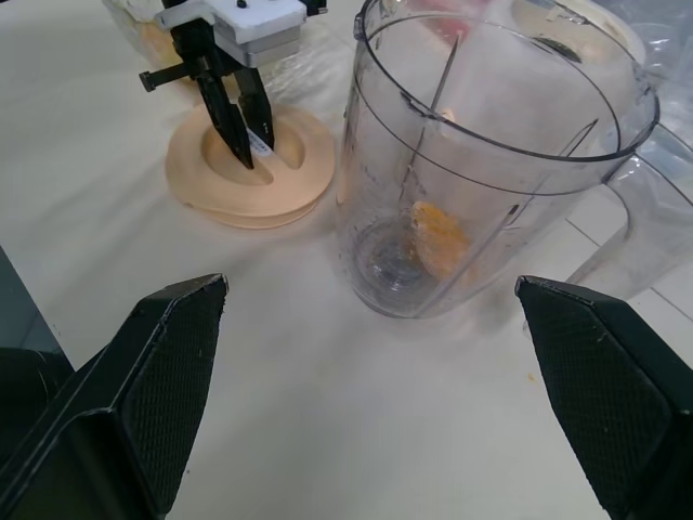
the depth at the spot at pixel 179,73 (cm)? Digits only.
27.9
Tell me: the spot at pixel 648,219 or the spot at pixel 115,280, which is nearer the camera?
spot at pixel 648,219
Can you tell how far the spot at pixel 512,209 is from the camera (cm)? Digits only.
16.9
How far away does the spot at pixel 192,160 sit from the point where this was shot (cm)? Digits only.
32.5
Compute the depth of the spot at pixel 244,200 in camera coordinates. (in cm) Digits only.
31.9
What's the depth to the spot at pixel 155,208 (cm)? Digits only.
31.8
